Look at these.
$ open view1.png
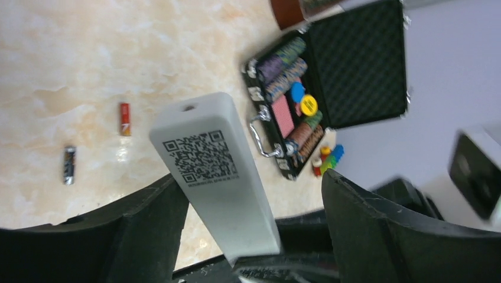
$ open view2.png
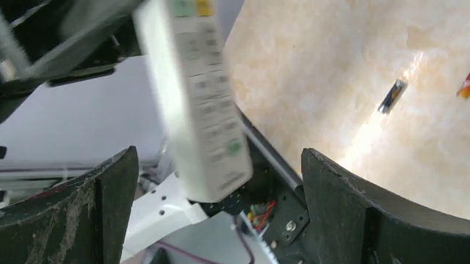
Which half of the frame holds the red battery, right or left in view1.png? left
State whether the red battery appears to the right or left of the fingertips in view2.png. right
